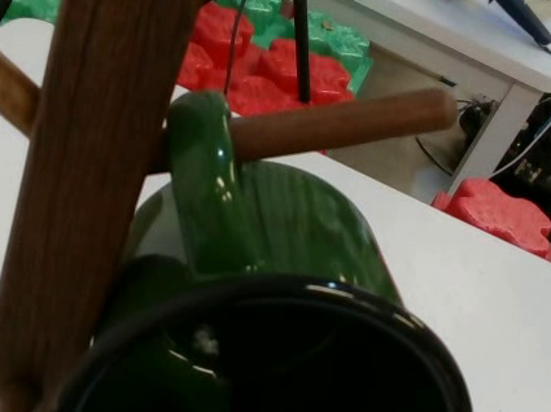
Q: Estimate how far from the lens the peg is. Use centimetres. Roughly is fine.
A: The peg appears at a camera distance of 16 cm.
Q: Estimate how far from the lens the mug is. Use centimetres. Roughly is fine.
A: The mug appears at a camera distance of 24 cm.
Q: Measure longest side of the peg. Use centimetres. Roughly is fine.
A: From one end to the other, the peg is roughly 5 cm.
